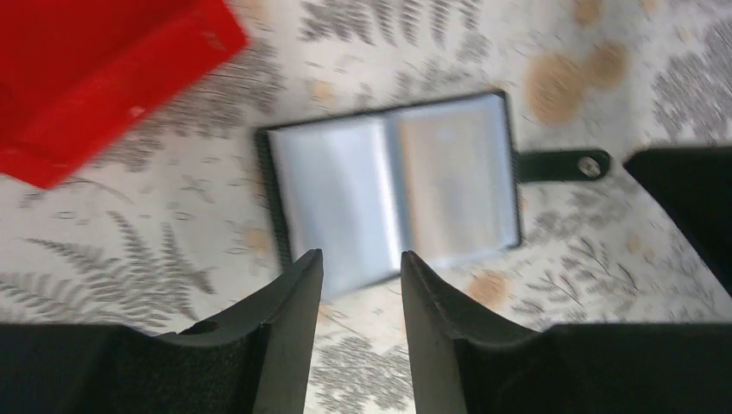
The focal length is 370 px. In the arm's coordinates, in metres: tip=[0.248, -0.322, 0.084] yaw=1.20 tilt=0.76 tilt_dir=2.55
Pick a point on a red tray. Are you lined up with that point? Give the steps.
Red tray: pixel (125, 68)
Where the gripper would land if lowered vertically: (338, 224)
Error right in the image ≈ -0.094 m
Error up in the image ≈ 0.077 m
Image right, in the arm's axes = (cos(yaw), sin(yaw)) = (cos(1.20), sin(1.20)) = (0.362, 0.932)
Image up, in the arm's axes = (-sin(yaw), cos(yaw)) = (-0.932, 0.362)
Move = error right × image right + error up × image up = -0.094 × (0.362, 0.932) + 0.077 × (-0.932, 0.362) = (-0.106, -0.060) m
New position = tip + move = (0.248, -0.322) + (-0.106, -0.060) = (0.142, -0.382) m
Distance to move = √((-0.106)² + (-0.060)²) = 0.122 m
Lined up (within 0.02 m)? 0.122 ≥ 0.02, so no
